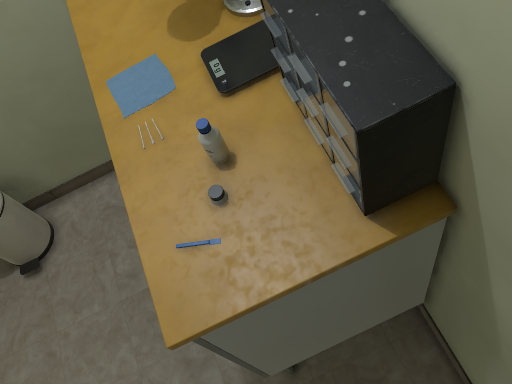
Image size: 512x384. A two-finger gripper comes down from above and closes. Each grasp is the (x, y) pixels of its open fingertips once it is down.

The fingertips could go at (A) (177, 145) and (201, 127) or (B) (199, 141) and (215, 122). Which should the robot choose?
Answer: B

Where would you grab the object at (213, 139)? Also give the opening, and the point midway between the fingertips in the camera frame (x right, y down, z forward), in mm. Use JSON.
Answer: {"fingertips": [[197, 143], [220, 125]], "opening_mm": 61, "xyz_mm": [-99, -122, 992]}

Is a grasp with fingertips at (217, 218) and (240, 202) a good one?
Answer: No

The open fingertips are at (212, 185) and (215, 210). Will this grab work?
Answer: Yes

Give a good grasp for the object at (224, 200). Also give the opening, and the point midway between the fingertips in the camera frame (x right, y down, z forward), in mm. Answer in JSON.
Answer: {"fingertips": [[208, 204], [230, 189]], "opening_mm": 60, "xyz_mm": [-80, 11, 1026]}

